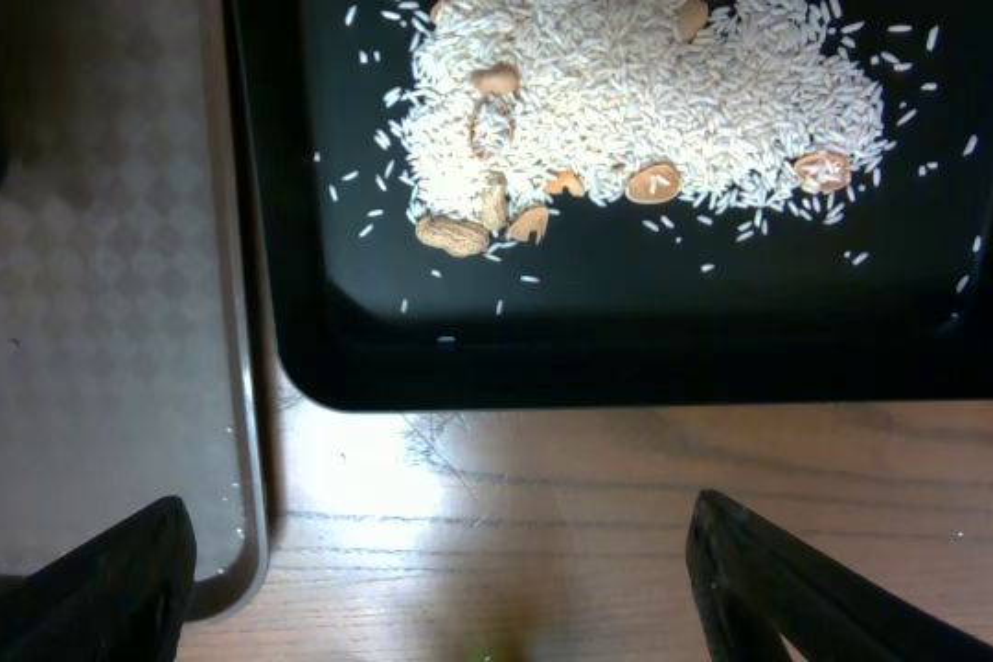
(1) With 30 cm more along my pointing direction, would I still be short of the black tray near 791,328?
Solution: No
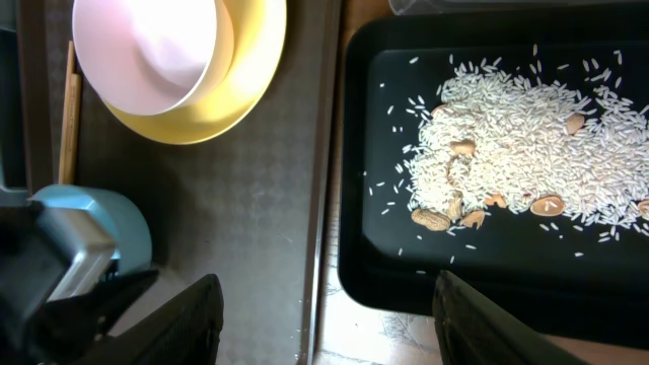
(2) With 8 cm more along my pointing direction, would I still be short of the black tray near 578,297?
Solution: Yes
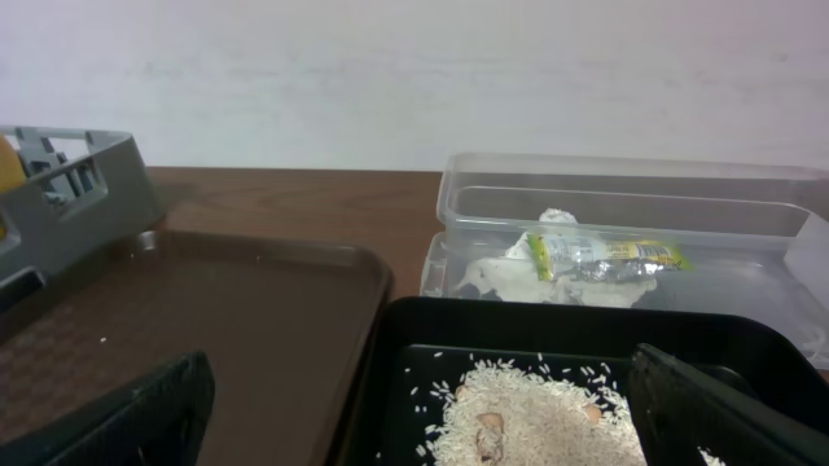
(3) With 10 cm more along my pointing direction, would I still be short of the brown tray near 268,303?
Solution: Yes
